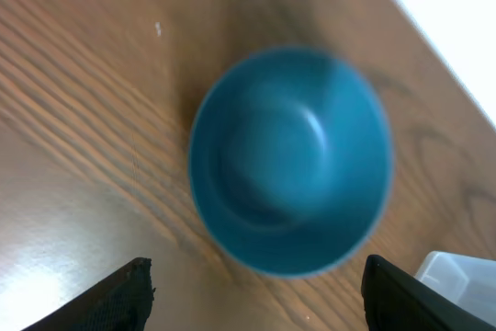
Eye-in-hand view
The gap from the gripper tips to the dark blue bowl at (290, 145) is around 20 centimetres.
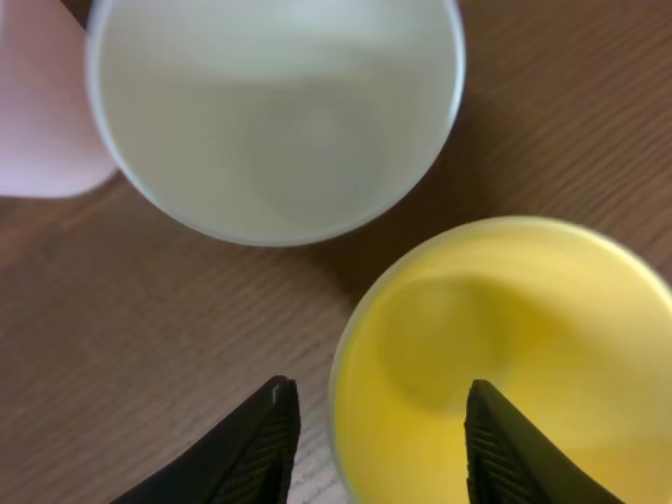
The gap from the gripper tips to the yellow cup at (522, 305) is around 9 centimetres.
